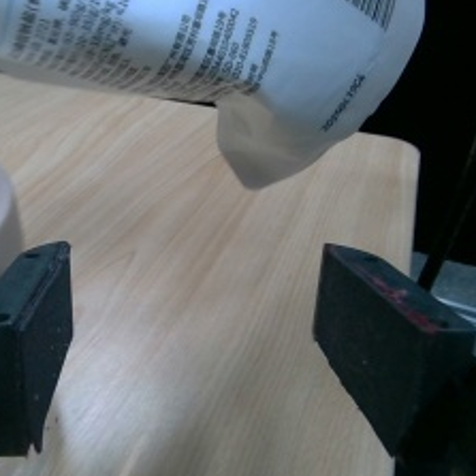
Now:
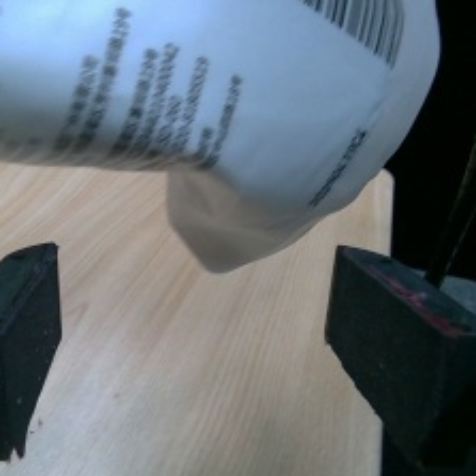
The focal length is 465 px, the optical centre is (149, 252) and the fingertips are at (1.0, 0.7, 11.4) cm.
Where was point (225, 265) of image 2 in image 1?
[257, 182]
